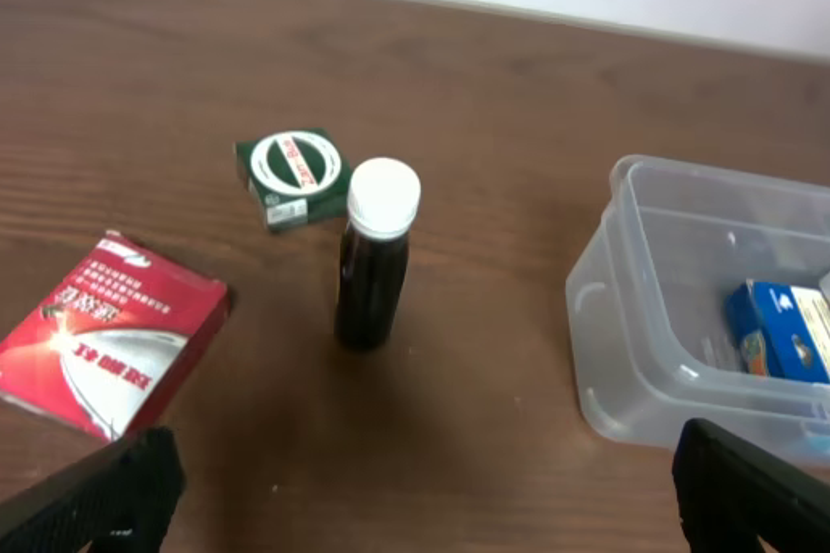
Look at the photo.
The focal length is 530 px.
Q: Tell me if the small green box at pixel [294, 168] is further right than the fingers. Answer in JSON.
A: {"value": false}
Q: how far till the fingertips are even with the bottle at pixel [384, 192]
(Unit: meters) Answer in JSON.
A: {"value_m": 0.135}
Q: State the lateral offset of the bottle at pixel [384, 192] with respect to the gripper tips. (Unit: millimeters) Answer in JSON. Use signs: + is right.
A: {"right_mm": -12}
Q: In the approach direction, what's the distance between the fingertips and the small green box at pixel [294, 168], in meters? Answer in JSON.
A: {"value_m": 0.253}
